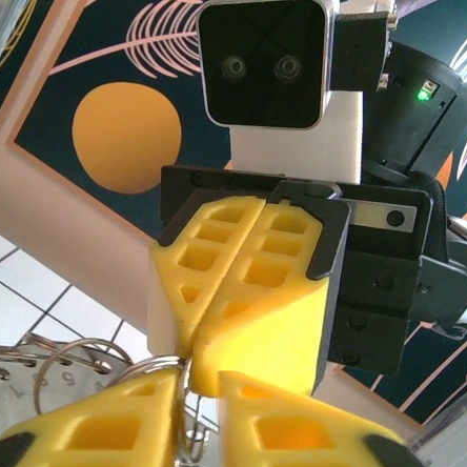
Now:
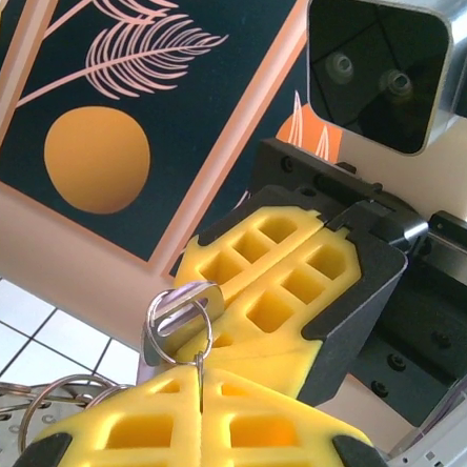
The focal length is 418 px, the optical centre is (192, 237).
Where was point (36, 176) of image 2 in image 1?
[61, 148]
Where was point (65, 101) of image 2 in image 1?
[101, 74]
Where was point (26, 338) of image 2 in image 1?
[41, 312]
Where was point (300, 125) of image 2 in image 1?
hidden
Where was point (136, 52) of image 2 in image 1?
[179, 31]
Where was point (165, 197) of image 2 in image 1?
hidden
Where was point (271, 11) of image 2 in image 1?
hidden
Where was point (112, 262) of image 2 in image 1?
[129, 243]
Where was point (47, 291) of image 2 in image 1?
[62, 267]
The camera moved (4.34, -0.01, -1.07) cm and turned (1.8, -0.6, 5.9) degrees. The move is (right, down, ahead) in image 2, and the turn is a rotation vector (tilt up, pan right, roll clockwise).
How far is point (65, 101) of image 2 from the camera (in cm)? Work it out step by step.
Same point in image 1: (101, 74)
Lens distortion: small
Without the rotation = (101, 74) rotated by (-1.8, 0.6, -5.9) degrees = (91, 99)
Parallax in x = 91 − 65 = 26 px
Pixels from centre = 91 − 192 = -101 px
Depth = (focal length × move right − pixels from centre × move ahead) ÷ parallax = (418 × 4.34 − (-101) × (-1.07)) ÷ 26 = (1814.12 − 108.07) ÷ 26 = 1706.05 ÷ 26 = 65.6 cm
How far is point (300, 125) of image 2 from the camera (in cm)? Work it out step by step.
Same point in image 1: hidden, so can't triangulate
Estimated depth ≈ 64.3 cm
